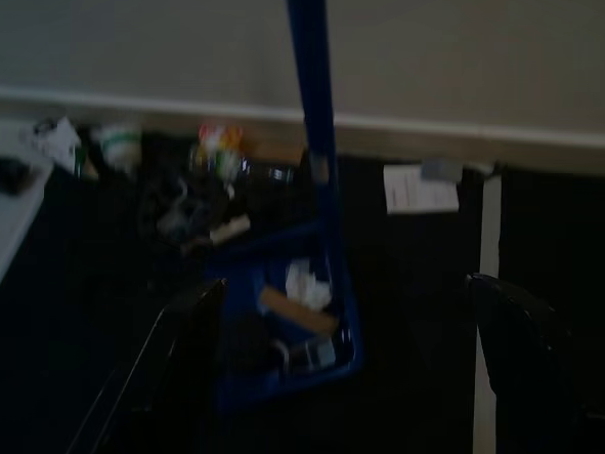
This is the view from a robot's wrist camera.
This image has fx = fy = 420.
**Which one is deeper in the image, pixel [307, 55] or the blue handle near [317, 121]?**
blue handle near [317, 121]

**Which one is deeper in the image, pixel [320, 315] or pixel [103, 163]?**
pixel [103, 163]

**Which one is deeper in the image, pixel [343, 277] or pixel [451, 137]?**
pixel [451, 137]

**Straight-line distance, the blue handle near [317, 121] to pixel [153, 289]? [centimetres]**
60.1

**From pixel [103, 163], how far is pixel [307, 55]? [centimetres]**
78.6

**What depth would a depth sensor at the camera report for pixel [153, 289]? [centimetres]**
77.6

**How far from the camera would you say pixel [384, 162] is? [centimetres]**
82.9

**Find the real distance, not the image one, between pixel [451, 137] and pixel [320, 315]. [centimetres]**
39.5

